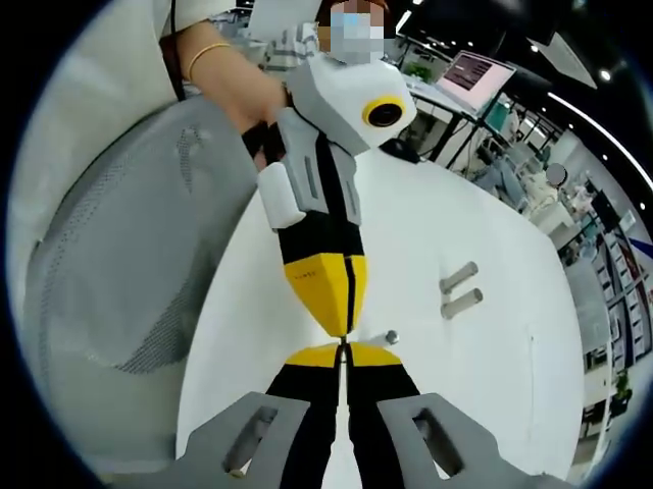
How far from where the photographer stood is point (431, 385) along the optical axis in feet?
0.674

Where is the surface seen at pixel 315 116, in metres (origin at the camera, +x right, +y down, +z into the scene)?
(-0.012, -0.077, 0.109)

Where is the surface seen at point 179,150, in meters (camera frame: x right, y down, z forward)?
(-0.180, -0.112, 0.179)

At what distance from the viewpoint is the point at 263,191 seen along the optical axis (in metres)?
0.102

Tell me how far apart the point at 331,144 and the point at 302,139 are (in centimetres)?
3.7

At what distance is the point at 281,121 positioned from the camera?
99 millimetres

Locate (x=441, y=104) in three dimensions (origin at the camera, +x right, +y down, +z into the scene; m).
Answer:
(0.282, -0.391, 0.441)

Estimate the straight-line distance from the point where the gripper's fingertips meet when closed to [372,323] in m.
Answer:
0.119

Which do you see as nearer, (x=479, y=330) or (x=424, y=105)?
(x=479, y=330)

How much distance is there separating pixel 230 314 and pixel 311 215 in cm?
15.9

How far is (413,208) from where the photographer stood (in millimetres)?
380

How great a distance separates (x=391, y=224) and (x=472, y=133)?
178.2 cm

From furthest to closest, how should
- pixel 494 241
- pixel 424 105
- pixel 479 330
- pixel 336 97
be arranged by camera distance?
pixel 424 105
pixel 494 241
pixel 479 330
pixel 336 97

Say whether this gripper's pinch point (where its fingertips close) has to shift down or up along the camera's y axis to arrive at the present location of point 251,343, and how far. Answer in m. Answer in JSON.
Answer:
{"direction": "down", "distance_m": 0.033}

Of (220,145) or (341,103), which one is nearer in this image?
(341,103)

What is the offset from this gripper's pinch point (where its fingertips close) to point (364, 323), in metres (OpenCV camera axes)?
(0.027, 0.023, 0.108)

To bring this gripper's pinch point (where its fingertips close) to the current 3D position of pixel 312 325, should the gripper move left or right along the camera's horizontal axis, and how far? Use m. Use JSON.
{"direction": "left", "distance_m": 0.030}

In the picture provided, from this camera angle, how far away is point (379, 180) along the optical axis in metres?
0.395

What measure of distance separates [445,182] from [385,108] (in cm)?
46.2

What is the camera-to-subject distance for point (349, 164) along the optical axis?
156 millimetres

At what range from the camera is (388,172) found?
42.4 centimetres

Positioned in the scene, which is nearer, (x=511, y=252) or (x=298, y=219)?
(x=298, y=219)

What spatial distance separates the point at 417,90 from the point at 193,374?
2.365 ft

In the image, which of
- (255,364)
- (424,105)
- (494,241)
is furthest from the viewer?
(424,105)

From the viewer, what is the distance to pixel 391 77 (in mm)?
92

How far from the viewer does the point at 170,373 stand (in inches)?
8.01

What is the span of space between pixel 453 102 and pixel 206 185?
70.6 cm
